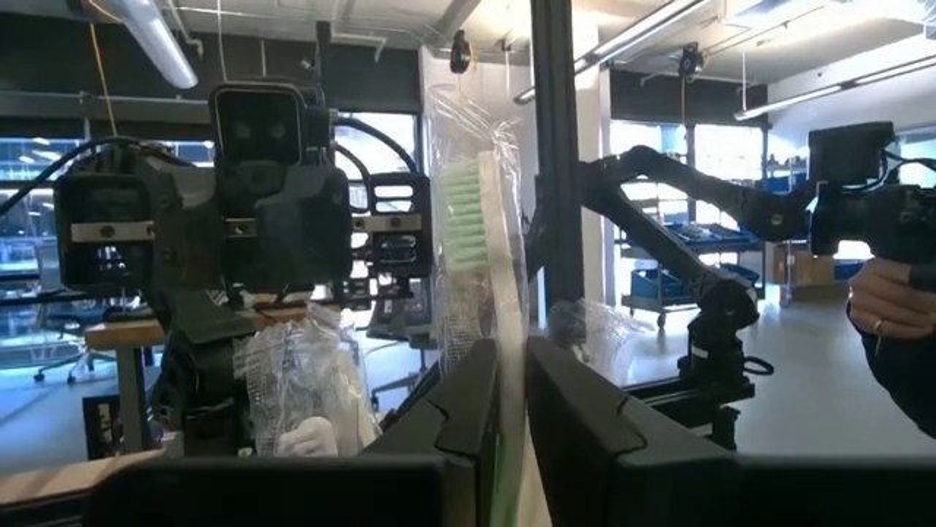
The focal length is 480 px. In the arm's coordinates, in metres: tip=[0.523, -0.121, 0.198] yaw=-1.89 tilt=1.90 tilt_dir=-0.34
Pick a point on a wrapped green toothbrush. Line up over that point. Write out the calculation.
Wrapped green toothbrush: at (476, 251)
Going straight down, the gripper lands at: (514, 350)
Error right in the picture ≈ -0.008 m
Error up in the picture ≈ 0.010 m
Picture right, in the arm's axes = (cos(yaw), sin(yaw)) = (cos(-1.89), sin(-1.89)) = (-0.314, -0.949)
Picture up, in the arm's axes = (-sin(yaw), cos(yaw)) = (0.949, -0.314)
Move = error right × picture right + error up × picture up = -0.008 × (-0.314, -0.949) + 0.010 × (0.949, -0.314) = (0.012, 0.004) m
Target = tip + move = (0.523, -0.121) + (0.012, 0.004) = (0.535, -0.117) m
Distance to move = √(0.012² + 0.004²) = 0.013 m
Lined up before the move (within 0.02 m)? 0.013 < 0.02, so yes
